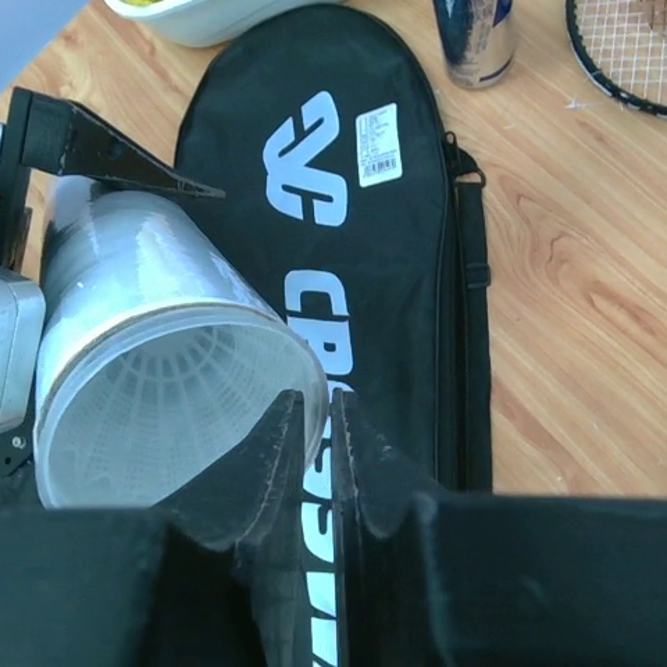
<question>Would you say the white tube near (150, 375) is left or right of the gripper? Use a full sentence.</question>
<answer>With the gripper as reference, the white tube near (150, 375) sits to the left.</answer>
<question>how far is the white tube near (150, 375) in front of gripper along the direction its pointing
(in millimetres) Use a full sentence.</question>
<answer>For the fingertips to be even with the white tube near (150, 375), the arm must advance 21 millimetres.</answer>
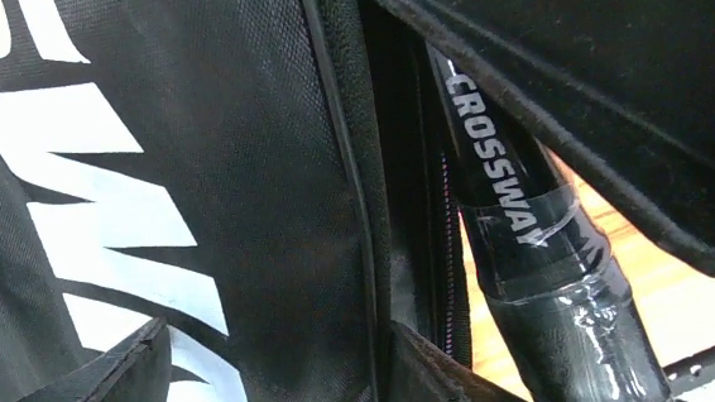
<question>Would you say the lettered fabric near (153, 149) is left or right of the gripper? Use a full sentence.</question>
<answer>With the gripper as reference, the lettered fabric near (153, 149) sits to the left.</answer>
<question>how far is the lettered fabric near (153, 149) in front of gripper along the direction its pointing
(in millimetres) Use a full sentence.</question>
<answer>For the fingertips to be even with the lettered fabric near (153, 149), the arm must advance 15 millimetres.</answer>
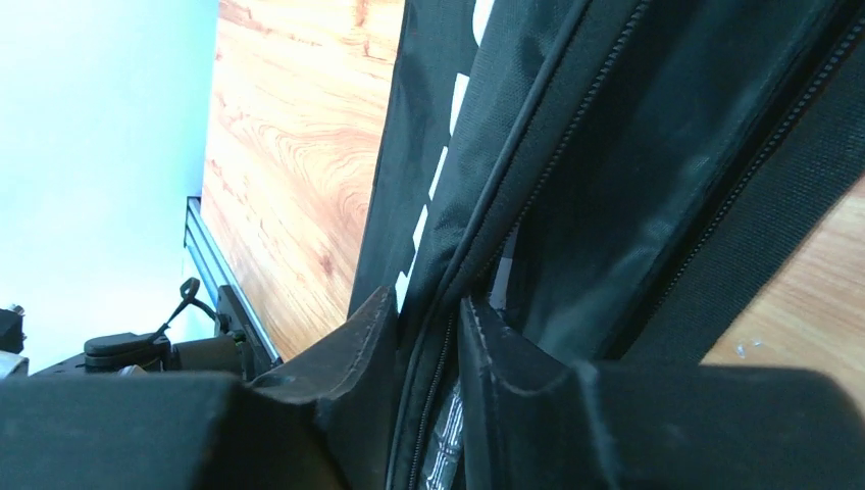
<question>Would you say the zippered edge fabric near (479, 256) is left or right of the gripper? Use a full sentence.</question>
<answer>With the gripper as reference, the zippered edge fabric near (479, 256) sits to the right.</answer>
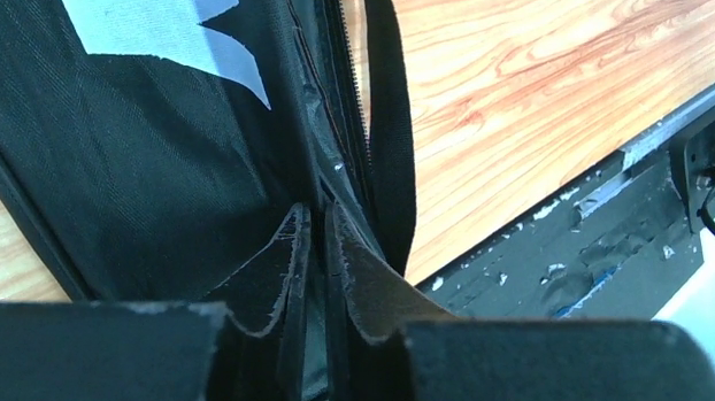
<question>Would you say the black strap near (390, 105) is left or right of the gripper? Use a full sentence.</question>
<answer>With the gripper as reference, the black strap near (390, 105) sits to the right.</answer>
